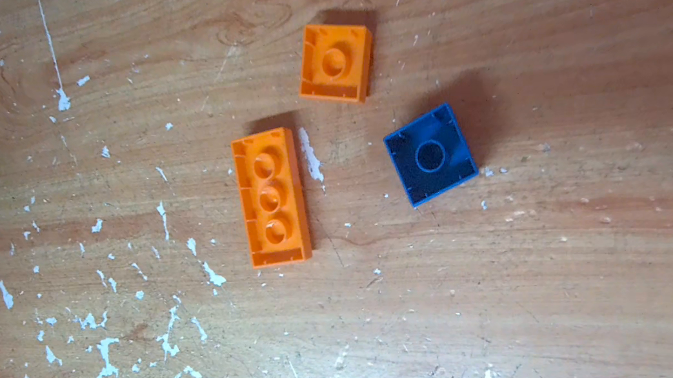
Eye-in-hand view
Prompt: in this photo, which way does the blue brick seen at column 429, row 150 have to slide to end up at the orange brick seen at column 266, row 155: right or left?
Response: Left.

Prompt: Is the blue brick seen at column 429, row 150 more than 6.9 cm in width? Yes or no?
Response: No.

